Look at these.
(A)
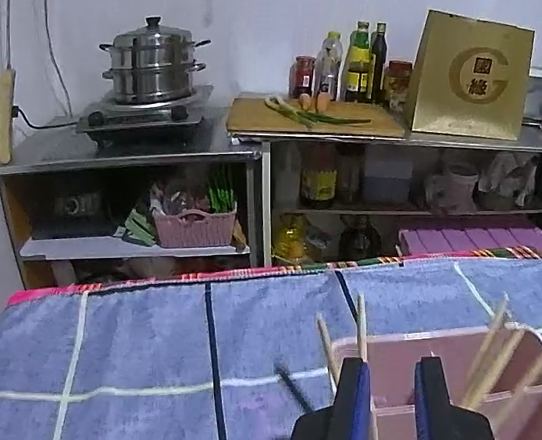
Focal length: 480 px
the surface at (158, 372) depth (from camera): 45.8 centimetres
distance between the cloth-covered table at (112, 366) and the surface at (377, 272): 33.6 centimetres
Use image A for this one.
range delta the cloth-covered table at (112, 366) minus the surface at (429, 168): -111.6 centimetres
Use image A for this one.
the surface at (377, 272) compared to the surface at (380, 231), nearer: the surface at (377, 272)
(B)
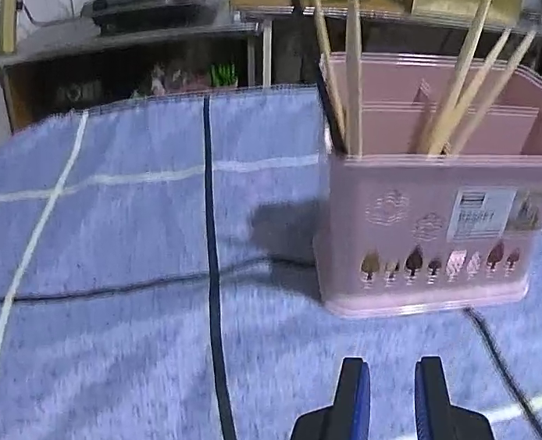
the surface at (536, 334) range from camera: 26.7 centimetres
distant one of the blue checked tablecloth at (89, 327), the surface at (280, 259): the surface at (280, 259)
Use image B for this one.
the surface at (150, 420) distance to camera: 23.9 centimetres
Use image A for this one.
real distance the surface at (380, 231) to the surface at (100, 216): 94.2 centimetres
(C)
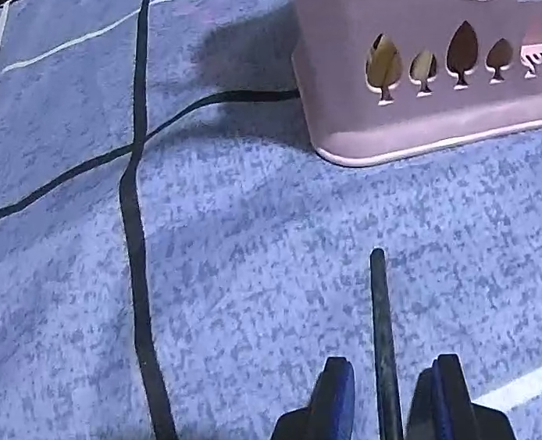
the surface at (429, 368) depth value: 11.9 centimetres
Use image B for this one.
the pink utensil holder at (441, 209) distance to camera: 25.9 centimetres
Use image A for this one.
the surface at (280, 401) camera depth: 42.2 centimetres
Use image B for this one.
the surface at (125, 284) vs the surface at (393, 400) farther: the surface at (125, 284)
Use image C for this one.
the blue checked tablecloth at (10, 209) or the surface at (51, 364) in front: the surface at (51, 364)
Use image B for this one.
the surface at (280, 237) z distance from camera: 36.8 centimetres
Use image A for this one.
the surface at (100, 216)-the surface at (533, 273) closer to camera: the surface at (533, 273)
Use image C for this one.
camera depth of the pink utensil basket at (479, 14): 13.1 centimetres
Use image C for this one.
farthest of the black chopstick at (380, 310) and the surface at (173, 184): the surface at (173, 184)
